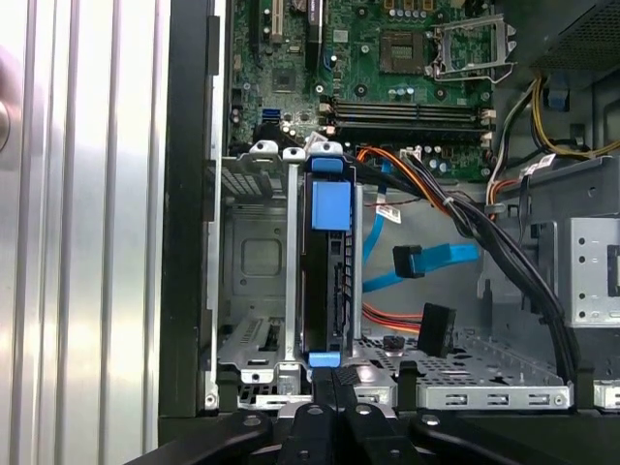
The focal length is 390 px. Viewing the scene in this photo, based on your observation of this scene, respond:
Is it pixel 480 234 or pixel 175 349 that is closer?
pixel 175 349

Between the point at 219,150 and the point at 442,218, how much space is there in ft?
0.82

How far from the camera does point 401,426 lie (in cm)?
10.6

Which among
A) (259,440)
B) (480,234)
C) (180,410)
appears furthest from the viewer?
(480,234)

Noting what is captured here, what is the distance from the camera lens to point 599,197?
0.763 feet

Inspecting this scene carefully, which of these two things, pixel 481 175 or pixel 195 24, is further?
pixel 481 175

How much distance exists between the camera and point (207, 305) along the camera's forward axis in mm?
195

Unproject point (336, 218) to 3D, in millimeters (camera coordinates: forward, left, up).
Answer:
(210, -16, 10)

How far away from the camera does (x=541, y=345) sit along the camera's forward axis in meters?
0.29

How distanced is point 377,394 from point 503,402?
6.7cm

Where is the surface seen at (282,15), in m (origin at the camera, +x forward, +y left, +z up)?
(0.340, 0.023, 0.197)

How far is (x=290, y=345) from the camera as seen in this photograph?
20.9 cm

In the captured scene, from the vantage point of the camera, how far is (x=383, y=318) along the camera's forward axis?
0.26m

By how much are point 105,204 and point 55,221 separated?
4.9 cm

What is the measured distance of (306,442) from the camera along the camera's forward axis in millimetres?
94

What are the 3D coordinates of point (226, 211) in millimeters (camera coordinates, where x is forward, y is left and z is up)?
(359, 76, 24)

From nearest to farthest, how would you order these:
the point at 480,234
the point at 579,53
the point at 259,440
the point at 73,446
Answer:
the point at 259,440, the point at 480,234, the point at 579,53, the point at 73,446

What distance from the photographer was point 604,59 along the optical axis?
0.32m

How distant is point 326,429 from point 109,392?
1.086ft

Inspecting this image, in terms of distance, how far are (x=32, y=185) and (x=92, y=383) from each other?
0.19 metres

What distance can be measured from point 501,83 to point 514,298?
0.20 m

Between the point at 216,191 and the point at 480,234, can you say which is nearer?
the point at 216,191

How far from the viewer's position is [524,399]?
0.20 meters
